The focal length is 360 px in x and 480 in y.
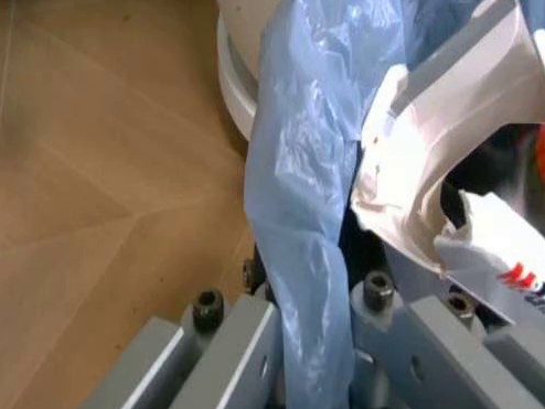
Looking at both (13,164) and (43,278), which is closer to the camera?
(43,278)

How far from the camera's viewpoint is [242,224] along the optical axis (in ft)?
1.711

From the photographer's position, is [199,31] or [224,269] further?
[199,31]

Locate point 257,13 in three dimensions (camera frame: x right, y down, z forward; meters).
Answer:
(-0.015, -0.144, 0.357)

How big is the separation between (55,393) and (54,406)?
11 mm

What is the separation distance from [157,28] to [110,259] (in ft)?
1.186

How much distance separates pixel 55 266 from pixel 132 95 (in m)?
0.245

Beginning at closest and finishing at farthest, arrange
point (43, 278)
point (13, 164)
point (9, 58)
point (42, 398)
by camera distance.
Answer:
point (42, 398) → point (43, 278) → point (13, 164) → point (9, 58)

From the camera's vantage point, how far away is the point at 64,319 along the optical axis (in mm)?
456

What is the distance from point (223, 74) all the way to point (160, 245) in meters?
0.204

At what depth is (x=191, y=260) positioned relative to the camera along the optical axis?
496 millimetres

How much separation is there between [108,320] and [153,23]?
0.435 meters

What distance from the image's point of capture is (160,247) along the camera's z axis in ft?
1.644

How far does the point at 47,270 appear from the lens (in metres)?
0.479

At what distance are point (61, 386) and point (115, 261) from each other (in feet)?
0.413

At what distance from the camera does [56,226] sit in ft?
1.661

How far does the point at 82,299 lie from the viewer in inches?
18.39

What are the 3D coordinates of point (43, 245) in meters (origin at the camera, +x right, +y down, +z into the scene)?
(-0.314, 0.042, 0.493)

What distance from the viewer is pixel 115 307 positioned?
465mm

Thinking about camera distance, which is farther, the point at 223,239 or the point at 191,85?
the point at 191,85

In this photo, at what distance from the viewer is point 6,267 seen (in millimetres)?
478

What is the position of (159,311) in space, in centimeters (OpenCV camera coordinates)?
(-14.6, 10.3, 46.5)

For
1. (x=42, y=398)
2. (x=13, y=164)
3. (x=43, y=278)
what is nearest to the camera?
(x=42, y=398)
